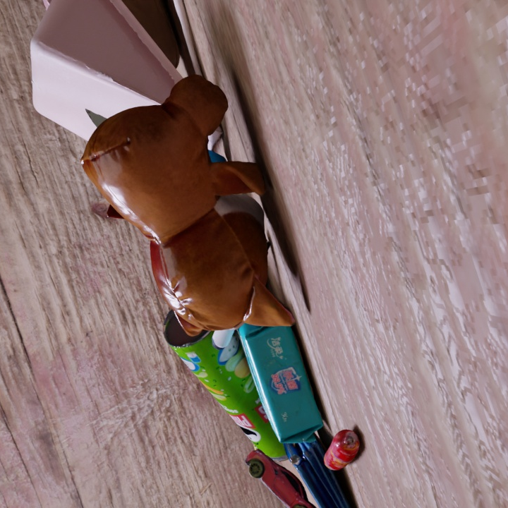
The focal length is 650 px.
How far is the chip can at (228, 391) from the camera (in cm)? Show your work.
Edge pixels: (167, 314), (287, 457)
Actual size across the line of sight ~ 21.1 cm
Size in the image = sqrt((287 - 167)**2 + (457 - 314)**2) = 187 px
Depth = focal length * actual size / size in the image = 650 * 21.1 / 187 = 73.3 cm
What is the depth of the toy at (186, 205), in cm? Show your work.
Edge pixels: (178, 81), (291, 325)
Actual size across the line of sight ~ 20.9 cm
Size in the image = sqrt((291 - 178)**2 + (325 - 81)**2) = 269 px
Depth = focal length * actual size / size in the image = 650 * 20.9 / 269 = 50.5 cm
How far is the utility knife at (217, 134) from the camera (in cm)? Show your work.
Edge pixels: (87, 109), (215, 144)
Actual size across the line of sight ~ 12.2 cm
Size in the image = sqrt((215 - 87)**2 + (144 - 109)**2) = 133 px
Depth = focal length * actual size / size in the image = 650 * 12.2 / 133 = 59.6 cm
